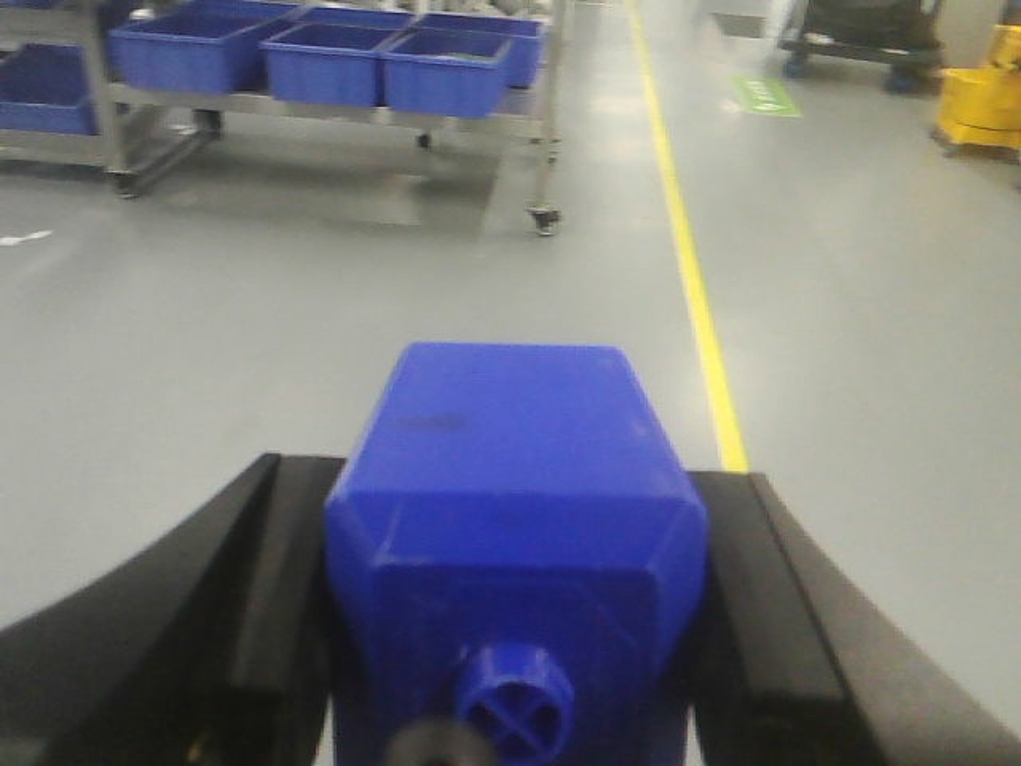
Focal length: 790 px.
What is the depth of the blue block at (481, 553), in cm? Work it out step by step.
Physical span ~ 4.3 cm
Opposite edges: (327, 551), (703, 558)
Apparent span = sqrt((703 - 327)**2 + (558 - 551)**2) = 376 px
Depth = focal length * physical span / apparent span = 790 * 4.3 / 376 = 9.0 cm
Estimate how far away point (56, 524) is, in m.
1.440
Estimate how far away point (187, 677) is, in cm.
7.4
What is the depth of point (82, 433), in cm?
165.7
